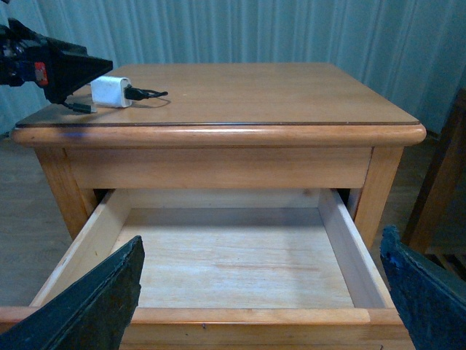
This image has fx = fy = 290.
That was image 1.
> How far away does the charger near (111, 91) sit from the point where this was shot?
Somewhere near 37.7 cm.
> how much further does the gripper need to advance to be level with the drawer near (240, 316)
That'd be 6.6 cm.
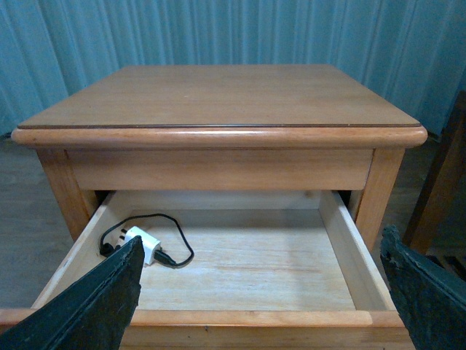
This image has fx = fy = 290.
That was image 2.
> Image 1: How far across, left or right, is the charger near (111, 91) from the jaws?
For the charger near (111, 91): 16.9 cm to the left.
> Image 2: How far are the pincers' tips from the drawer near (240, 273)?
That's about 30.6 cm.
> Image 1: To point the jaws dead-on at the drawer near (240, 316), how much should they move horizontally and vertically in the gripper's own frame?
Shift it 0.3 cm to the left and 13.6 cm down.
